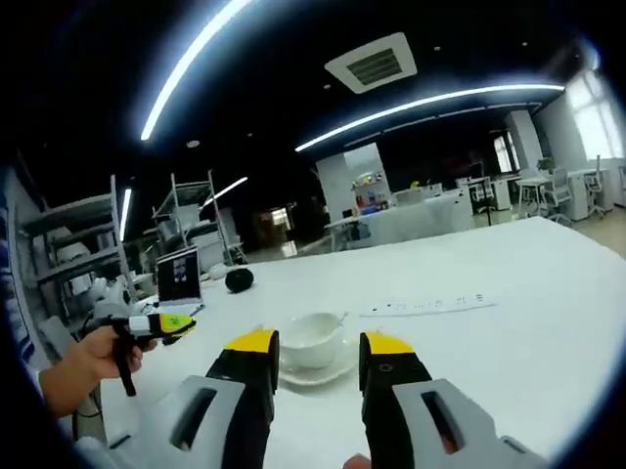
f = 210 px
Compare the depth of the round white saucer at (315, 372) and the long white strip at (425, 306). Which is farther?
The long white strip.
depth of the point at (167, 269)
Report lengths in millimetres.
About 787 mm.
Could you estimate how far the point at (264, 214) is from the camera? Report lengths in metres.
About 5.439 m.
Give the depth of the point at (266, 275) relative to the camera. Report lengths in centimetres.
About 102.9 cm.
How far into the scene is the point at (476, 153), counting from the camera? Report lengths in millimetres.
About 3655 mm.
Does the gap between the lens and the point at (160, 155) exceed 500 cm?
No.
